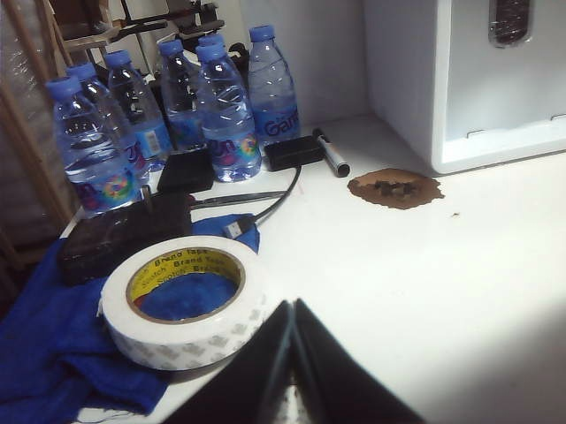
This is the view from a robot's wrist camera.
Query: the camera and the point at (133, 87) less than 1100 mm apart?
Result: Yes.
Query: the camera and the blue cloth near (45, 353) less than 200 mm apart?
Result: No.
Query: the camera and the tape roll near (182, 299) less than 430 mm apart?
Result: Yes.
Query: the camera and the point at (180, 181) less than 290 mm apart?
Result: No.
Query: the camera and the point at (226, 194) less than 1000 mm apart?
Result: Yes.
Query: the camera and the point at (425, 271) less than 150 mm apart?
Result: No.
